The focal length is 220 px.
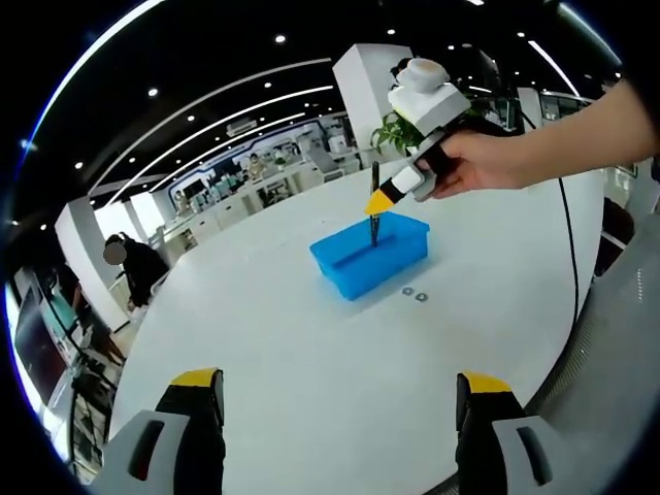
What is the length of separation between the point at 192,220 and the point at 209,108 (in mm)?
2329

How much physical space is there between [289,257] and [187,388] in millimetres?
428

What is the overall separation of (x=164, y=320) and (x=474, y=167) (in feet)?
2.33

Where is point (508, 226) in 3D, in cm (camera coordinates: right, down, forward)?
(33.4, -8.1, 33.8)

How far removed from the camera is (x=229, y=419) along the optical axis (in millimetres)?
189

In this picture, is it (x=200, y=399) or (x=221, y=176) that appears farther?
(x=221, y=176)

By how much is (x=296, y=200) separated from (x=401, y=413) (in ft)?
3.05

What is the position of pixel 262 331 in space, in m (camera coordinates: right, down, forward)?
(-0.122, 0.099, 0.307)

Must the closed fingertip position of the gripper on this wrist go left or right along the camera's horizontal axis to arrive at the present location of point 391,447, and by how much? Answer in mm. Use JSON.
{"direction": "right", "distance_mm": 39}

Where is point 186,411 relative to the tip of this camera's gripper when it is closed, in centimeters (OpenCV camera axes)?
(-6.3, -0.3, -6.3)

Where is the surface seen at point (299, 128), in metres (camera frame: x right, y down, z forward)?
(-1.010, -3.282, 4.350)

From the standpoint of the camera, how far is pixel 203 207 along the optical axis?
3.91 metres

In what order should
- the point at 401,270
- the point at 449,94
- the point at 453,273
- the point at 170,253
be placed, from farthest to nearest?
the point at 170,253 > the point at 401,270 > the point at 453,273 > the point at 449,94

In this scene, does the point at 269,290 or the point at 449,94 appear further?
the point at 269,290

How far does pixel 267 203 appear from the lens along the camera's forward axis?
4263mm

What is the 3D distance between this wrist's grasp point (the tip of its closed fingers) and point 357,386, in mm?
106

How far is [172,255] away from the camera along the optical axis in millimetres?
2563

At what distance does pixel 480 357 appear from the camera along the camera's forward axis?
0.582 feet

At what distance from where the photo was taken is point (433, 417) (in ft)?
0.48

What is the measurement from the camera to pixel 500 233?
1.077ft

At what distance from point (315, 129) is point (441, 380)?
550.4cm

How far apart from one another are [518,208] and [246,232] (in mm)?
876

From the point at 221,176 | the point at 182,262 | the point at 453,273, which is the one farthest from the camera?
the point at 221,176

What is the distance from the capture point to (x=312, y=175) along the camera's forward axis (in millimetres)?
2559

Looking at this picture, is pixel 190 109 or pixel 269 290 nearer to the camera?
pixel 269 290

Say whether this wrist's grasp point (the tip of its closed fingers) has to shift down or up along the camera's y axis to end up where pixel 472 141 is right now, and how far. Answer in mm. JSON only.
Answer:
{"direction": "up", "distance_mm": 177}

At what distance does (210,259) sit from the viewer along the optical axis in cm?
67.3
